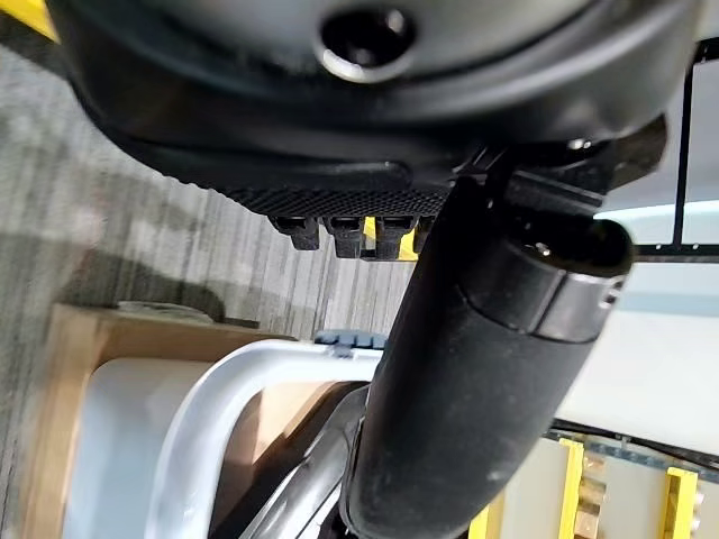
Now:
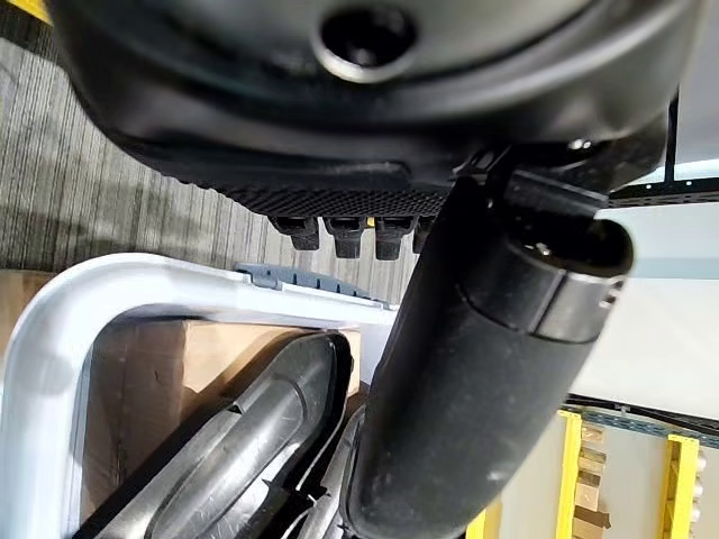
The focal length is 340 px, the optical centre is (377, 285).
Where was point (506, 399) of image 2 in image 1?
on the gripper
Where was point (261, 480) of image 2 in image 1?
[313, 524]
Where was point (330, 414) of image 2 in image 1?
hidden
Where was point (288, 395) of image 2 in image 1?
[337, 441]
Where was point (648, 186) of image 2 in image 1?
[658, 247]
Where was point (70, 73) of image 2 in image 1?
on the gripper
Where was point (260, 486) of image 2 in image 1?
[312, 530]
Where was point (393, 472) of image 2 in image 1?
on the gripper
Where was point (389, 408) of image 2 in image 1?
on the gripper
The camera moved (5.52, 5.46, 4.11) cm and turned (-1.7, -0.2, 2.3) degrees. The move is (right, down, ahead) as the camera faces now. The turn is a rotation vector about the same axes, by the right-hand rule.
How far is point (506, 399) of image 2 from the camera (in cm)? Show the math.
Same point in image 1: it moves with the camera, so can't triangulate
Depth by eye: about 6.4 cm
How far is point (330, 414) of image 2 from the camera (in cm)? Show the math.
Same point in image 1: hidden, so can't triangulate
Depth by eye: about 39.2 cm
